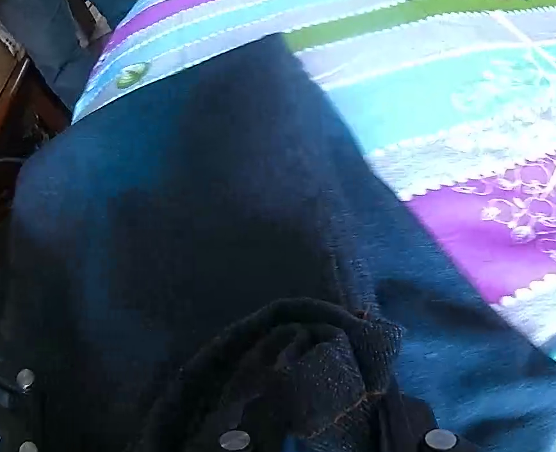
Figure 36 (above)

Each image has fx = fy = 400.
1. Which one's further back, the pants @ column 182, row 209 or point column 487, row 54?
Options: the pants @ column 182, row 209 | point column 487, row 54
point column 487, row 54
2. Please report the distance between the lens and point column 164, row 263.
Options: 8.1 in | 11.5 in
8.1 in
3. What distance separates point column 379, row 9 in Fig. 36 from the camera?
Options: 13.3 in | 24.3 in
13.3 in
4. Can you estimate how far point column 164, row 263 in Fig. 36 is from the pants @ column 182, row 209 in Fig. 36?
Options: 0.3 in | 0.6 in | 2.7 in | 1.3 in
1.3 in
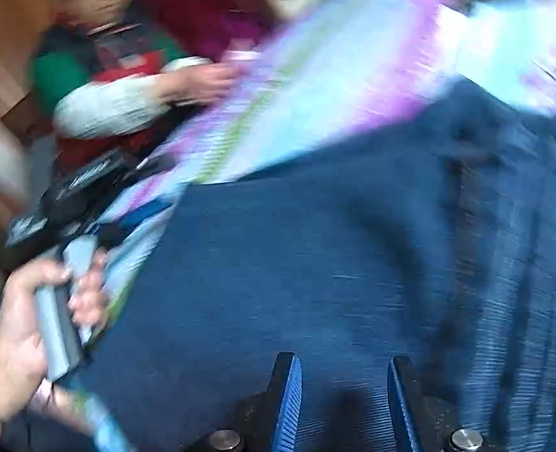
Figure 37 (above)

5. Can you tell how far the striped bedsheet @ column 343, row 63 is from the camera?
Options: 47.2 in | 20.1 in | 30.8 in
20.1 in
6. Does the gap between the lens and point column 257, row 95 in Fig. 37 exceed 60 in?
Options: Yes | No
No
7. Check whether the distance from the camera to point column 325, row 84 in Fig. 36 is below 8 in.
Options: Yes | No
No
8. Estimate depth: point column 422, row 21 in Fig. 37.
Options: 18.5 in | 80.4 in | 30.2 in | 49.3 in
18.5 in
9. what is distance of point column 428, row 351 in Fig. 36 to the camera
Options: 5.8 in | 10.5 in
5.8 in
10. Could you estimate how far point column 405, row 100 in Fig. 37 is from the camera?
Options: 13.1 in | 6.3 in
13.1 in
